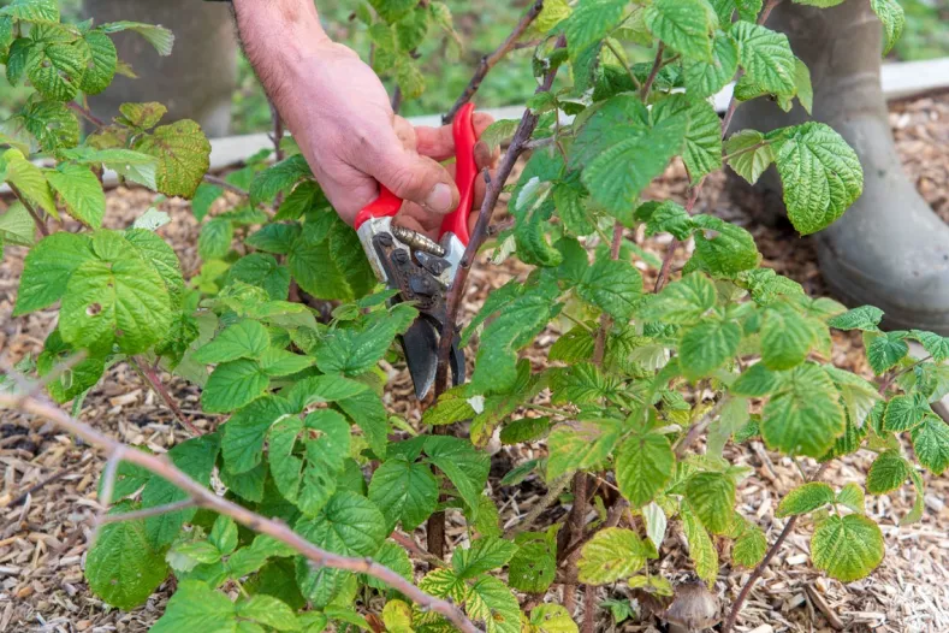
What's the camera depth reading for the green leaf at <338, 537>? It's 79.2 centimetres away.
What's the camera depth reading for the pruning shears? It's 97.4 centimetres away.
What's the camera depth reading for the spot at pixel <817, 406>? It's 73.4 centimetres away.
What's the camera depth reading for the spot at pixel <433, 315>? It's 97.9 centimetres away.
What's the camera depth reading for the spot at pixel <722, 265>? It's 80.8 centimetres away.
